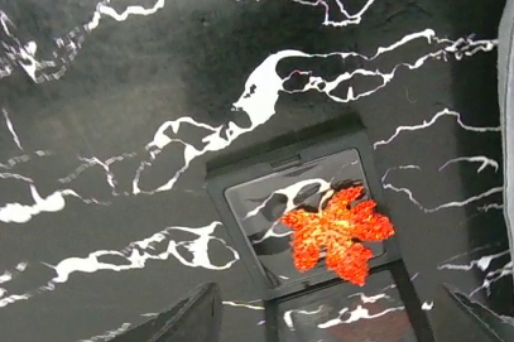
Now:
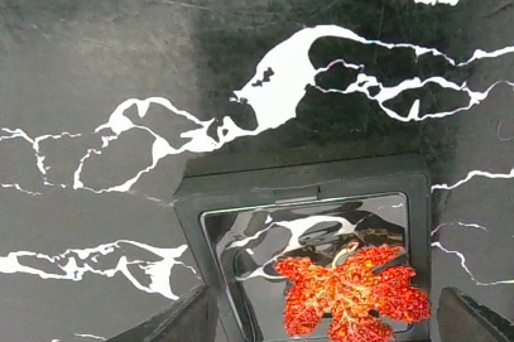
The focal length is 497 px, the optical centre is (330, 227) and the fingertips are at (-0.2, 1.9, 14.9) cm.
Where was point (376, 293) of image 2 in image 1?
[353, 223]
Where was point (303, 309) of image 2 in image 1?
[306, 247]
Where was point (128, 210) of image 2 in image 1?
[172, 202]
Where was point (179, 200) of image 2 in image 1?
[209, 182]
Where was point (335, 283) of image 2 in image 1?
[323, 222]
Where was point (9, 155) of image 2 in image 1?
[89, 178]
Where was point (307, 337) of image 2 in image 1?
[313, 274]
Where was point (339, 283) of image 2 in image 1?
[326, 222]
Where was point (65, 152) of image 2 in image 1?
[126, 168]
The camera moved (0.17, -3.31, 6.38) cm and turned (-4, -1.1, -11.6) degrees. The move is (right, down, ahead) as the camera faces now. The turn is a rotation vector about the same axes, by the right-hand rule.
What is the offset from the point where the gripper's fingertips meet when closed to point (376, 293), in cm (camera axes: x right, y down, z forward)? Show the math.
Same point in image 1: (353, 223)
Lens distortion: small
With the camera's turn undone = (353, 223) rotated by (4, 1.1, 11.6) degrees = (366, 194)
Shift in y = 194 - 293 = -99 px
Pixels from centre = 194 - 227 = -33 px
Depth = (focal length × move down - pixels from centre × move ahead) / shift = (497 × (-3.31) - (-33) × 6.38) / (-99) = (-1645.07 - (-210.54)) / (-99) = -1434.53 / (-99) = 14.5 cm
Right of the camera = (x - centre x) × depth / focal length = (376 - 330) × 14.5 / 497 = 1.3 cm
Down from the camera = (y - centre y) × depth / focal length = (293 - 227) × 14.5 / 497 = 1.9 cm
Offset = (right, down, depth) - fingertips = (1.3, 1.9, 14.5) - (-0.2, 1.9, 14.9) = (1.5, 0.0, -0.4) cm
Is that point where the fingertips would close? yes
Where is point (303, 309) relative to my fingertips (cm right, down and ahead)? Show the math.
Same point in image 1: (306, 247)
Lens distortion: small
With the camera's turn undone = (306, 247) rotated by (4, 1.1, 11.6) degrees = (315, 208)
Shift in y = 208 - 309 = -101 px
Pixels from centre = 208 - 227 = -19 px
Depth = (focal length × move down - pixels from centre × move ahead) / shift = (497 × (-3.31) - (-19) × 6.38) / (-101) = (-1645.07 - (-121.22)) / (-101) = -1523.85 / (-101) = 15.1 cm
Right of the camera = (x - centre x) × depth / focal length = (303 - 330) × 15.1 / 497 = -0.8 cm
Down from the camera = (y - centre y) × depth / focal length = (309 - 227) × 15.1 / 497 = 2.5 cm
Offset = (right, down, depth) - fingertips = (-0.8, 2.5, 15.1) - (-0.2, 1.9, 14.9) = (-0.6, 0.6, 0.2) cm
Is that point where the fingertips would close? yes
